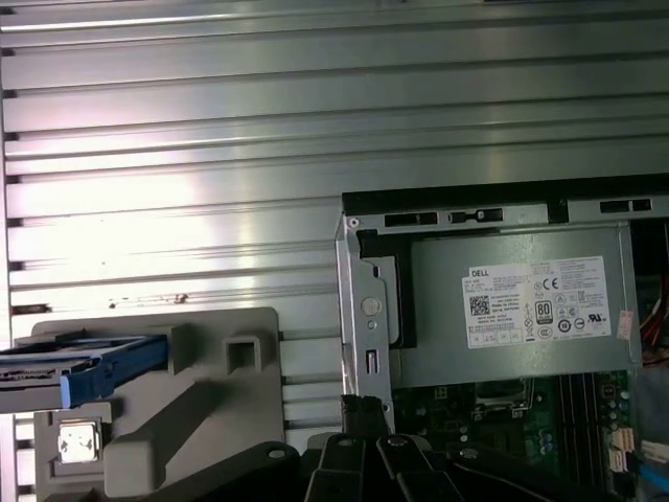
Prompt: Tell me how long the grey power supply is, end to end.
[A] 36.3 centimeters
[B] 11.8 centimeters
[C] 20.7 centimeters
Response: [B] 11.8 centimeters

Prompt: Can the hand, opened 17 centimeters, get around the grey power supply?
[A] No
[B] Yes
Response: [B] Yes

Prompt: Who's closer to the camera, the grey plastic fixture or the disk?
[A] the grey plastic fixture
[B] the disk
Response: [B] the disk

